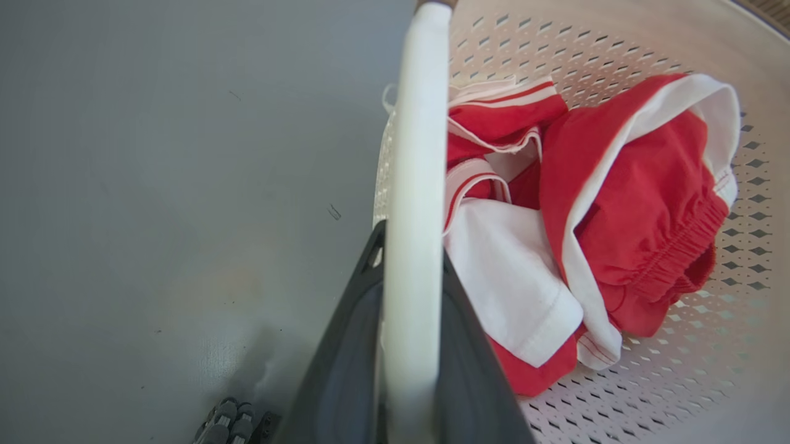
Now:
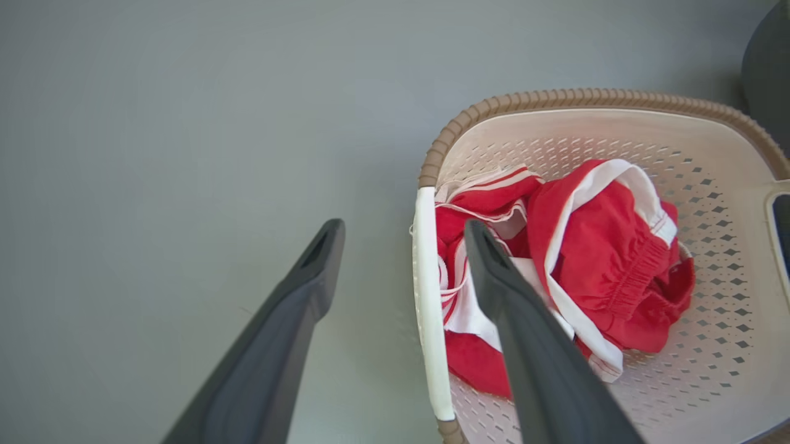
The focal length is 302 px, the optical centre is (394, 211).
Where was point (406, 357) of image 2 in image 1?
[343, 141]
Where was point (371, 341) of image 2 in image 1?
[320, 127]
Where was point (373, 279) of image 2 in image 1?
[324, 88]
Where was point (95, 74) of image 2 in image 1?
out of view
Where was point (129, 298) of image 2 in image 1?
[152, 74]
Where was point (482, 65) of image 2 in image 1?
out of view
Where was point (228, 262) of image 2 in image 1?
[224, 60]
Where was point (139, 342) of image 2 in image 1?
[159, 104]
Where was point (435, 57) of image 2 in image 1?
out of view
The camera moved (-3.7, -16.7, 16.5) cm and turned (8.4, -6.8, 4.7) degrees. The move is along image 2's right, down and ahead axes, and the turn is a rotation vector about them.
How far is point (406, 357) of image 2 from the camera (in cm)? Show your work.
In image 1: (343, 141)
Lens distortion: small
With the camera's turn undone = (343, 141) rotated by (-8.4, 6.8, -4.7) degrees = (376, 190)
Disparity in y = 190 - 357 = -167 px
Pixels from centre = 190 - 211 = -21 px
Depth = (focal length * move down - pixels from centre * move ahead) / disparity = (302 * (-16.7) - (-21) * 16.5) / (-167) = (-5043.4 - (-346.5)) / (-167) = -4696.9 / (-167) = 28.1 cm
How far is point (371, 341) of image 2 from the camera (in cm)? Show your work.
In image 1: (320, 127)
Lens distortion: small
With the camera's turn undone = (320, 127) rotated by (-8.4, 6.8, -4.7) degrees = (354, 179)
Disparity in y = 179 - 341 = -162 px
Pixels from centre = 179 - 211 = -32 px
Depth = (focal length * move down - pixels from centre * move ahead) / disparity = (302 * (-16.7) - (-32) * 16.5) / (-162) = (-5043.4 - (-528)) / (-162) = -4515.4 / (-162) = 27.9 cm
